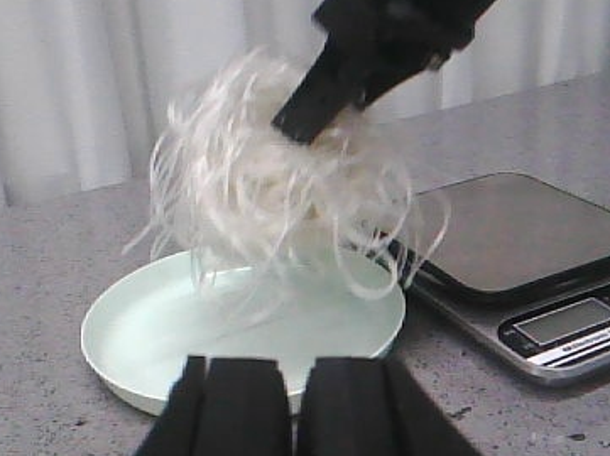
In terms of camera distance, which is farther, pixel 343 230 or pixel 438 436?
pixel 343 230

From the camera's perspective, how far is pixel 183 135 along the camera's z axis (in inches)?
16.42

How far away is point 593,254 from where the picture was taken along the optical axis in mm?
473

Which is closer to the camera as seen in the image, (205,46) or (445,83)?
(205,46)

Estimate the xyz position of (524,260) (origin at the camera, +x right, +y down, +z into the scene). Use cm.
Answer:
(12.5, 1.9, 47.2)

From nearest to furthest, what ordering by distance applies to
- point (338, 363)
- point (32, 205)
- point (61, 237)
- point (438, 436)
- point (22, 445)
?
point (438, 436) → point (338, 363) → point (22, 445) → point (61, 237) → point (32, 205)

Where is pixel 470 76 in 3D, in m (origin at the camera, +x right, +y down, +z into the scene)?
(0.182, -0.166, 0.911)

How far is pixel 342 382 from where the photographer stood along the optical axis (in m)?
0.108

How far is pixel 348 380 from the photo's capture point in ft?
0.356

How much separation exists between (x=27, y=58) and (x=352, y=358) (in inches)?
26.31

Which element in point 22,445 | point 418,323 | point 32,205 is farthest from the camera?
point 32,205

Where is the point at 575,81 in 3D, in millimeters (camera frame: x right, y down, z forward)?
(305, -165, 940)

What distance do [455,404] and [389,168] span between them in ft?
0.406

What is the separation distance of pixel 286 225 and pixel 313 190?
2.2cm

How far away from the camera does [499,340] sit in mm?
424

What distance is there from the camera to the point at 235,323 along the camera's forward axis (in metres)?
0.498

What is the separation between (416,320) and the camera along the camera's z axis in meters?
0.489

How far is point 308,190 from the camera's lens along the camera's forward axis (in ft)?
1.331

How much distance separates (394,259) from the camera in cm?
46.7

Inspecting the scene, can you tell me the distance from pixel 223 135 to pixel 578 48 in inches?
26.80

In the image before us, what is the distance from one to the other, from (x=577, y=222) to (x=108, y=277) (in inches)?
12.40

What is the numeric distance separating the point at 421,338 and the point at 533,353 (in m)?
0.075

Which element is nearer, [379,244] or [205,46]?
[379,244]
